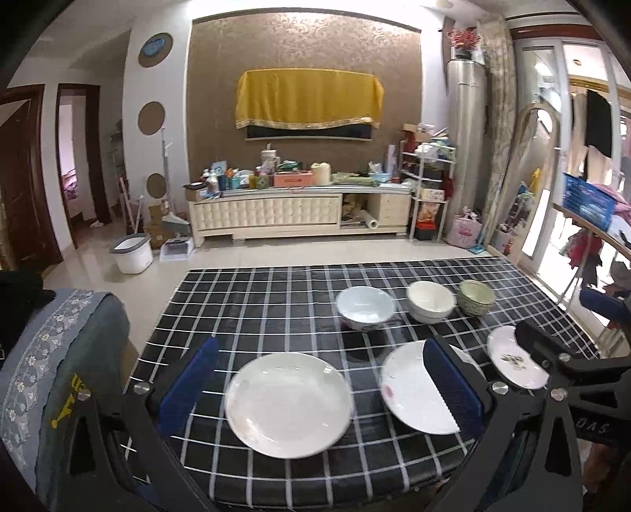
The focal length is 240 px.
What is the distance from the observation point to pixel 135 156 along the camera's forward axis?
157.5cm

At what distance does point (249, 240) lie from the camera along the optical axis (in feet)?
6.114

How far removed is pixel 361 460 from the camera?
0.245 meters

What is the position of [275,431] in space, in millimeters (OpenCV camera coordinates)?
(-62, 237, 280)

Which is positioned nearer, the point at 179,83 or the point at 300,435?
the point at 300,435

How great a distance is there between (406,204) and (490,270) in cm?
131.0

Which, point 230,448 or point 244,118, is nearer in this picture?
point 230,448

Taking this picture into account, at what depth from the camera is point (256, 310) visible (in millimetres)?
523

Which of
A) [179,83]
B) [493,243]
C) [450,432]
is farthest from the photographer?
[493,243]

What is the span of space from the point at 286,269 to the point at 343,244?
1.213 m

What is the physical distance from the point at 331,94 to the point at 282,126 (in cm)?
48.5

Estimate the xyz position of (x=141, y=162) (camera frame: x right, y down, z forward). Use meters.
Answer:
(-1.634, -0.944, 1.623)

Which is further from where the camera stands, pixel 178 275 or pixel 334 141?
pixel 334 141

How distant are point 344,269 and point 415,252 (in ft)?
4.238

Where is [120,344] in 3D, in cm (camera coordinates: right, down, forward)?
(-61.2, 24.8, 52.5)

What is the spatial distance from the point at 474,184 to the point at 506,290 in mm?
1663

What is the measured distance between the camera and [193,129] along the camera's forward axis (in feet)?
5.302

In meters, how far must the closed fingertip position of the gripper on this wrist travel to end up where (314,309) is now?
0.409

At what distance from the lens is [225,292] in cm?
57.3

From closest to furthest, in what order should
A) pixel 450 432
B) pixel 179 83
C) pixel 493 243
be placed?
1. pixel 450 432
2. pixel 179 83
3. pixel 493 243

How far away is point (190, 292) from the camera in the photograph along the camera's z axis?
0.567m

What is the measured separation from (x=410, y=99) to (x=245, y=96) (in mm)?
1444

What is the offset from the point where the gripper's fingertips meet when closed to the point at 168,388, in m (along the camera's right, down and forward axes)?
(-0.057, 0.012, -0.061)

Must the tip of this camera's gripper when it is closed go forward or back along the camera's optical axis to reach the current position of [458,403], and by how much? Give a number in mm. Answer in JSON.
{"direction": "back", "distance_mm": 56}

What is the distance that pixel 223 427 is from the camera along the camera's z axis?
0.278 meters

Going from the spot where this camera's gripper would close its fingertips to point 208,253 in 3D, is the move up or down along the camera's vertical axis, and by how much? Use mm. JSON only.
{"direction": "up", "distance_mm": 122}

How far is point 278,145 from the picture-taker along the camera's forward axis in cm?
180.3
